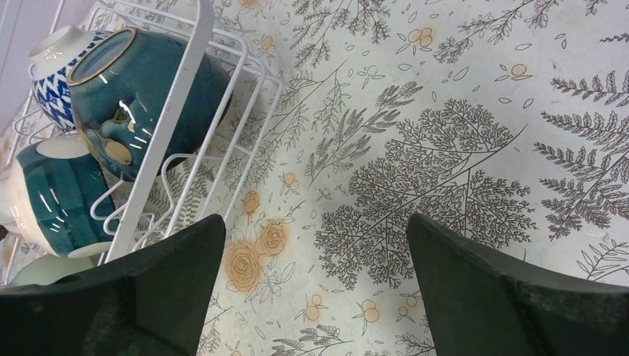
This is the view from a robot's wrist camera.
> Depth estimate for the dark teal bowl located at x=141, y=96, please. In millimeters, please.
204 mm.
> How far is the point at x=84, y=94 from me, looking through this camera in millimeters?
205 mm.
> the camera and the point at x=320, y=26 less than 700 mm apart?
Yes.
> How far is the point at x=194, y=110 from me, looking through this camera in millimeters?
223 mm.
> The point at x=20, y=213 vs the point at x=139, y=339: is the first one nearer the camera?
No.
